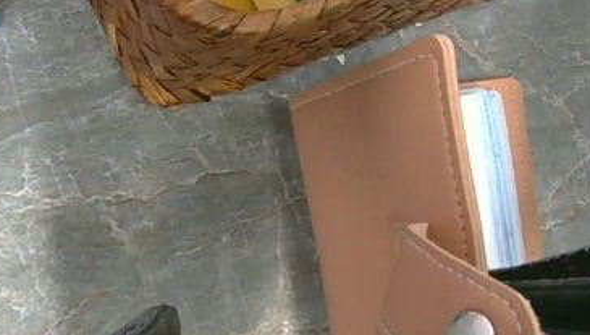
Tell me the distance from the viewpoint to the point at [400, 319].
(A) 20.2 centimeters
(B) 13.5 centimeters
B
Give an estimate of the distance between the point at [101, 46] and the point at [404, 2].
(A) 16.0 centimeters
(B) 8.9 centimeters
B
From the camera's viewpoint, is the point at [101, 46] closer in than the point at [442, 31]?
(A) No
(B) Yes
B
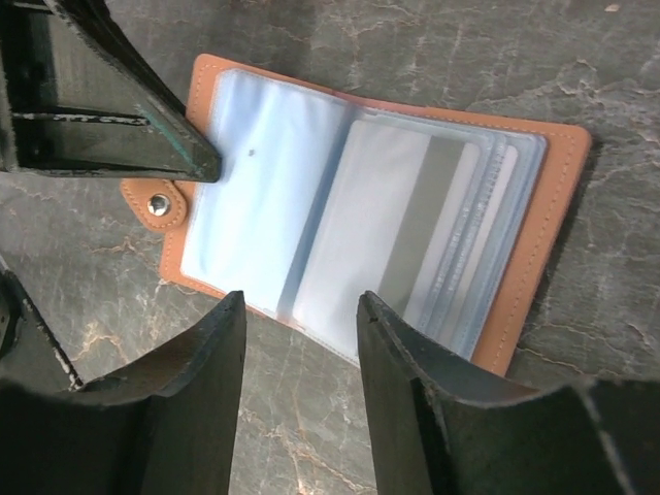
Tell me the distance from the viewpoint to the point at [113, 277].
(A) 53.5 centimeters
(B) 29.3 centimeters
B
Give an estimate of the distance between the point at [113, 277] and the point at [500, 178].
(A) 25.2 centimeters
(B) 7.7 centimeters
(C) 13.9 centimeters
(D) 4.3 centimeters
A
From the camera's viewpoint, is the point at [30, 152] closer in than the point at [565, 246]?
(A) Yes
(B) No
B
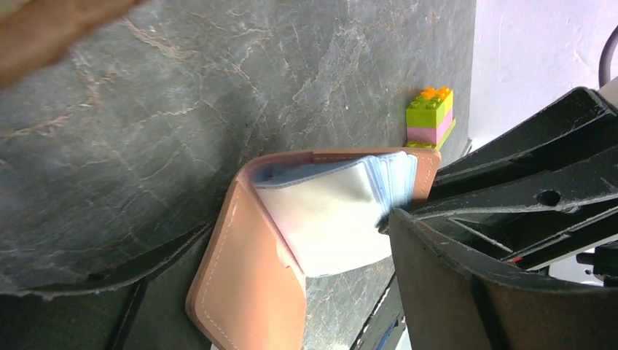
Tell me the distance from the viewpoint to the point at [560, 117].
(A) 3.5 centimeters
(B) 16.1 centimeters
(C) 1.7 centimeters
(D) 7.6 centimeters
B
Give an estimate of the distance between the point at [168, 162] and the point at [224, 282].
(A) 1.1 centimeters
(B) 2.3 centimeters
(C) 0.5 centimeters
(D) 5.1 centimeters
D
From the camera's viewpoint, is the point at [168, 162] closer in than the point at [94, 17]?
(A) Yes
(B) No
B
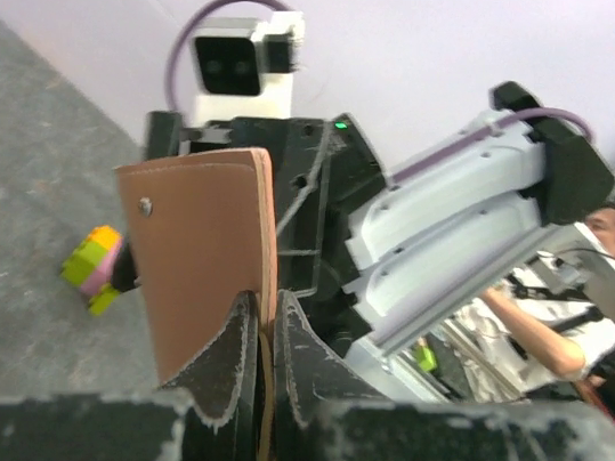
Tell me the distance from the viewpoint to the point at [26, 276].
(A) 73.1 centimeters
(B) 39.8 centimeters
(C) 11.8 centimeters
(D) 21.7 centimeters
B
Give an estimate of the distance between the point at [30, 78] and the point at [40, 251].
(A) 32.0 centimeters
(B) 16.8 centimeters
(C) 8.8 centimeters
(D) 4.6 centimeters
A
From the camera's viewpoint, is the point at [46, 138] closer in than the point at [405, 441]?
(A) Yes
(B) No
B
